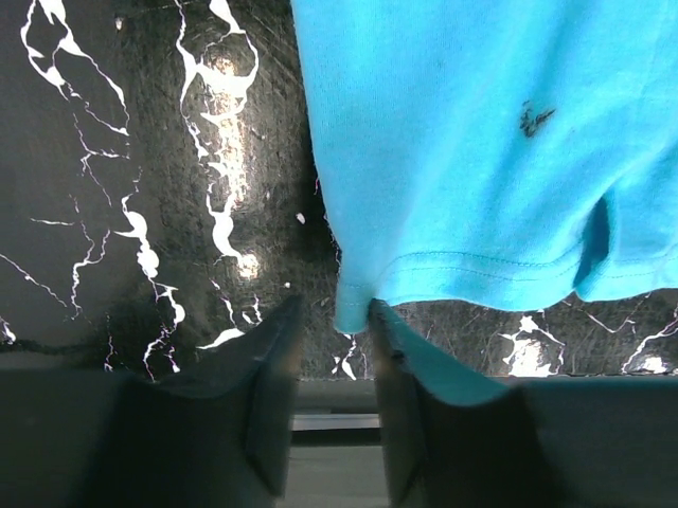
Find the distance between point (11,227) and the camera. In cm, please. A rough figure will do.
16 cm

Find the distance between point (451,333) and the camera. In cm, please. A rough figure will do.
18 cm

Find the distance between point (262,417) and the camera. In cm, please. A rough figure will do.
9 cm

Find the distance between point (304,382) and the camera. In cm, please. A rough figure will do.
20 cm

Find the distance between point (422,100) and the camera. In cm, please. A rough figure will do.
13 cm

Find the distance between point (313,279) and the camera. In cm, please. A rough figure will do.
17 cm

